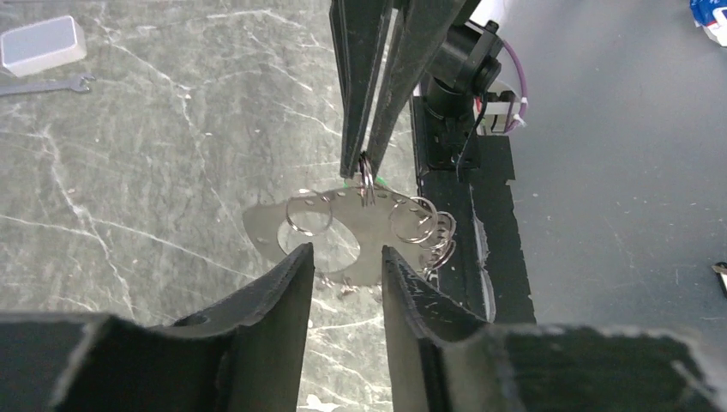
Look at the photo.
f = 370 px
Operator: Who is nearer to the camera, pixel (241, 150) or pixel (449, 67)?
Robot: Pixel (449, 67) is closer.
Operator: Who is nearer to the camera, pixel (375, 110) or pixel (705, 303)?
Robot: Pixel (375, 110) is closer.
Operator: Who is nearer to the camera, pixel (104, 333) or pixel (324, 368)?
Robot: Pixel (104, 333) is closer.
